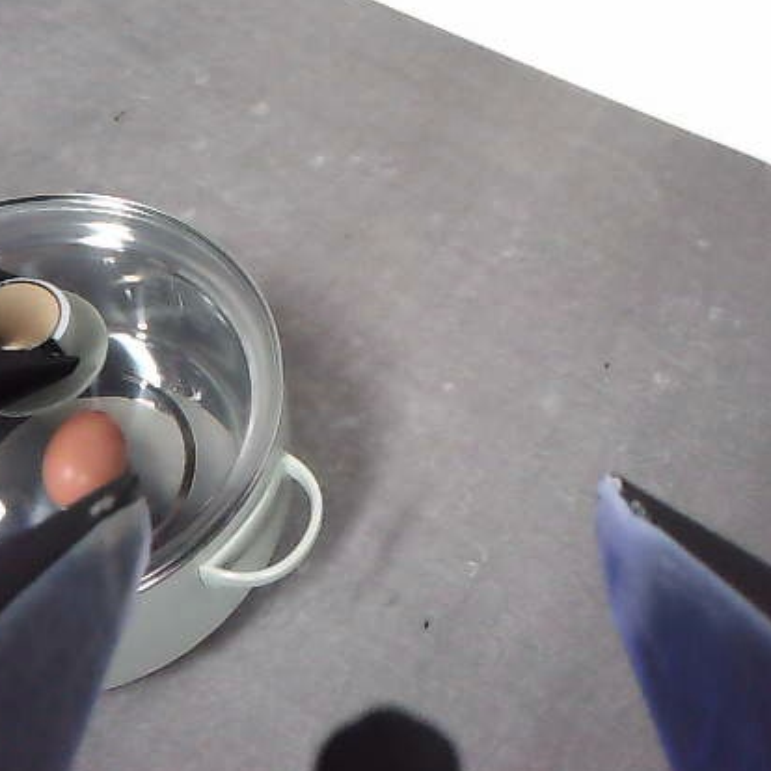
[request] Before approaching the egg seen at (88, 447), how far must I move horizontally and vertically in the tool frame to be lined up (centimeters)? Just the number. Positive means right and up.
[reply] -15.3, -14.9
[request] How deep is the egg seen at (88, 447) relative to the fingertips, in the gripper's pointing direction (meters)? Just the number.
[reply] 0.285
